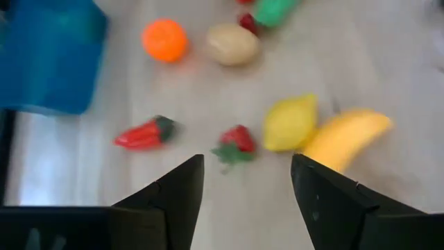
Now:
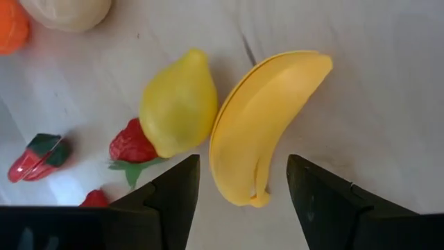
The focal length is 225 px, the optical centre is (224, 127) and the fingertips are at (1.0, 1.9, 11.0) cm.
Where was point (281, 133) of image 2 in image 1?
[354, 154]
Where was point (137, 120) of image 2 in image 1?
[242, 126]
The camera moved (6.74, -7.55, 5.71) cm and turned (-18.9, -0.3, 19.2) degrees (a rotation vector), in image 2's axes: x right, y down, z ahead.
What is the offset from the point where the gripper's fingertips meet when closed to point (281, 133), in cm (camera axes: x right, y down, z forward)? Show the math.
Match in image 1: (354, 154)
Lens distortion: small
Corrected for the turn = (354, 154) rotated by (18.9, 0.3, -19.2) degrees = (351, 33)
Shift in y = 33 - 133 = -100 px
Pixels from centre = 33 - 127 = -94 px
Depth = (focal length * move down - pixels from centre * move ahead) / shift = (225 * (-7.55) - (-94) * 5.71) / (-100) = (-1698.75 - (-536.74)) / (-100) = -1162.01 / (-100) = 11.6 cm
Right of the camera = (x - centre x) * depth / focal length = (281 - 224) * 11.6 / 225 = 2.9 cm
Down from the camera = (y - centre y) * depth / focal length = (133 - 127) * 11.6 / 225 = 0.3 cm
From the fingertips = (right, down, depth) - fingertips = (2.9, 0.3, 11.6) - (1.0, 1.9, 11.0) = (1.9, -1.6, 0.6) cm
Would closing now pinch that exact spot? maybe
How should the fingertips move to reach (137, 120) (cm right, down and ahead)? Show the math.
Match in image 1: (242, 126)
Lens distortion: small
Corrected for the turn = (242, 126) rotated by (18.9, 0.3, -19.2) degrees = (230, 44)
Shift in x = 230 - 137 = 93 px
Pixels from centre = 230 - 224 = 6 px
Depth = (focal length * move right - pixels from centre * move ahead) / shift = (225 * 6.74 - 6 * 5.71) / 93 = (1516.5 - 34.26) / 93 = 1482.24 / 93 = 15.9 cm
Right of the camera = (x - centre x) * depth / focal length = (137 - 224) * 15.9 / 225 = -6.1 cm
Down from the camera = (y - centre y) * depth / focal length = (120 - 127) * 15.9 / 225 = -0.5 cm
From the fingertips = (right, down, depth) - fingertips = (-6.1, -0.5, 15.9) - (1.0, 1.9, 11.0) = (-7.1, -2.4, 4.9) cm
Would closing now pinch that exact spot? no
